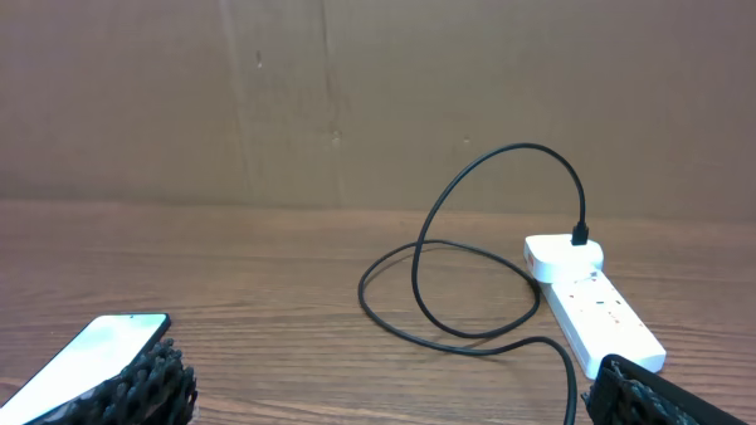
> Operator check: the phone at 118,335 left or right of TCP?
That's left.
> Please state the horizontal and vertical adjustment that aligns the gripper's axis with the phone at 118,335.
You'd move 0.258 m to the left and 0.174 m down.
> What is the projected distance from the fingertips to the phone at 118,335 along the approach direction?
It's 0.221 m.
